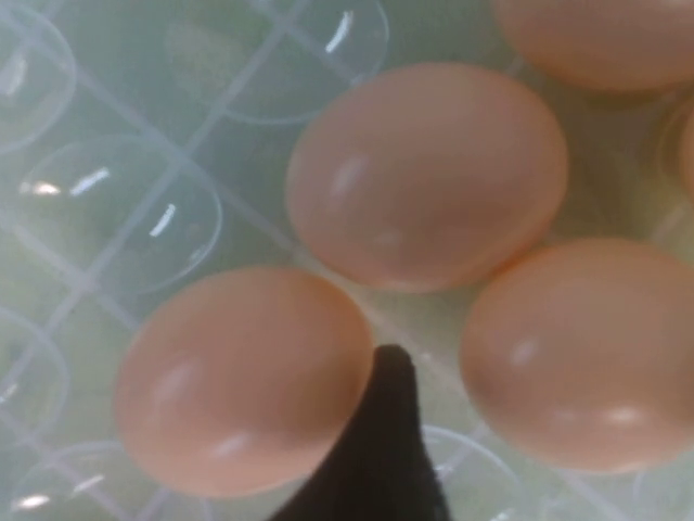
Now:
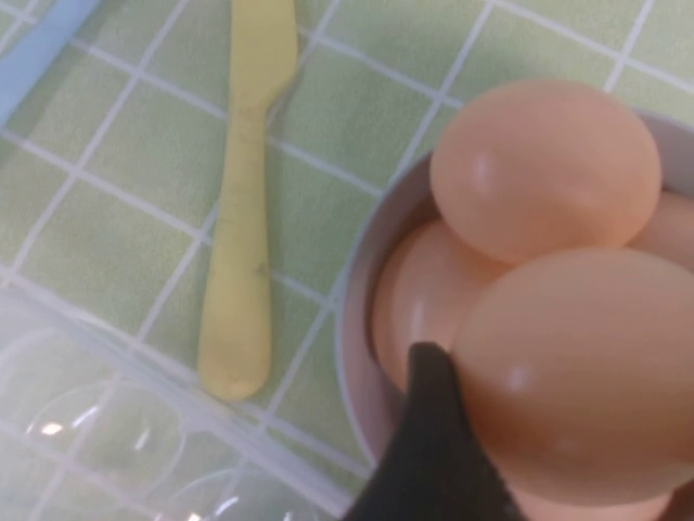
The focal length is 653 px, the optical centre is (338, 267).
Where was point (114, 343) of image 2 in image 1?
out of view
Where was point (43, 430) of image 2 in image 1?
out of view
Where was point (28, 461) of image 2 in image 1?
out of view
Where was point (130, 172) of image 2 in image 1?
out of view
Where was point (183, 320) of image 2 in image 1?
out of view
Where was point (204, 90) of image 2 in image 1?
out of view
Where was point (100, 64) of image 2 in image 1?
out of view
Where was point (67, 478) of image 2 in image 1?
out of view
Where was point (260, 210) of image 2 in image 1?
out of view
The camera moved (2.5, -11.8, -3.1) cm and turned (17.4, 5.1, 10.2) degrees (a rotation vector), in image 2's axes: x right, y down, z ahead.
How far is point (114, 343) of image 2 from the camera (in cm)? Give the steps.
Same point in image 1: out of view, so can't triangulate
Estimated depth ≈ 21.0 cm
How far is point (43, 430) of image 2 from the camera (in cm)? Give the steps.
Same point in image 1: out of view, so can't triangulate
Estimated depth ≈ 20.5 cm
